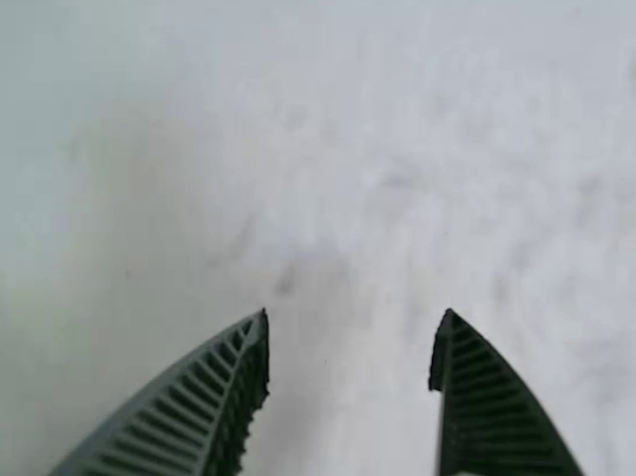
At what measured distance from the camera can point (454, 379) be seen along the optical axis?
106mm

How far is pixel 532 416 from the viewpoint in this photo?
9.6 centimetres

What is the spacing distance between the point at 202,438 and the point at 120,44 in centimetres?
14.7

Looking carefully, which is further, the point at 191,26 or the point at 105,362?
the point at 191,26

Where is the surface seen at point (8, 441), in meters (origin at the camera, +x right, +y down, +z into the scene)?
(-0.092, 0.061, 0.157)

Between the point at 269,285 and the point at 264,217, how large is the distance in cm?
2.1

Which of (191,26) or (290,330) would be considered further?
(191,26)

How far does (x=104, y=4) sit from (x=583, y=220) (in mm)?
173

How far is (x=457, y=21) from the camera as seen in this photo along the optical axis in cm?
17.3

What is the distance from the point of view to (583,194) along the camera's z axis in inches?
6.19

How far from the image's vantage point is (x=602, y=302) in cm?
15.0

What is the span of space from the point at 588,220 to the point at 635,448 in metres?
0.060

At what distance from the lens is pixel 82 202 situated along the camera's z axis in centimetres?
17.2

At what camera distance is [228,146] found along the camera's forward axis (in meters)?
0.171

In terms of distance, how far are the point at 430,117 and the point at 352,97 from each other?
0.99 inches

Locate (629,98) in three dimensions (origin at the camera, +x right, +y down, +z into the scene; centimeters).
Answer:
(9.1, -4.1, 16.2)

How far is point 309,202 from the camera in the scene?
0.539 feet

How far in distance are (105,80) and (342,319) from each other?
0.115 metres

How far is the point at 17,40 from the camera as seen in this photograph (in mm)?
188

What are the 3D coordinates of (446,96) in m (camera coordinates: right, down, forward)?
(0.040, -0.044, 0.168)
